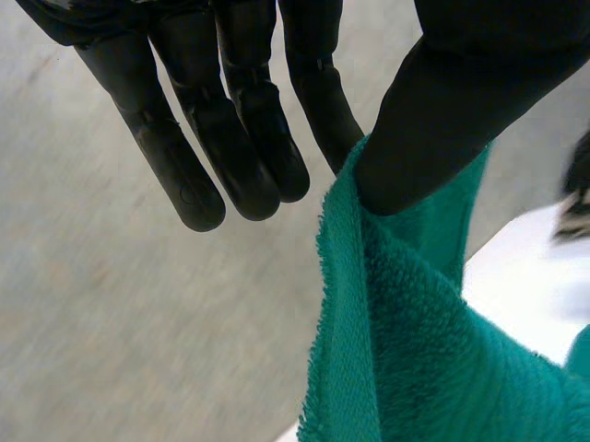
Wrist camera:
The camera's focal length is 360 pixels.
Quick one: depth of the spot at pixel (135,337)?
(1) 13.0cm (2) 59.7cm (3) 27.8cm
Answer: 2
From where this photo was taken, how far away is the spot at pixel (141,357)?
(1) 59.3cm (2) 124.8cm (3) 28.2cm
Answer: 1
Between the spot at pixel (509,171) and the spot at pixel (63,412), which is at greater depth?
(1) the spot at pixel (63,412) (2) the spot at pixel (509,171)
Answer: 2
What's the range from the camera to the spot at pixel (293,299)?
(1) 246.3cm (2) 70.5cm (3) 131.8cm
Answer: 2
Find the distance between the spot at pixel (92,154) and the camera.
(1) 31.2cm (2) 63.8cm
Answer: 2
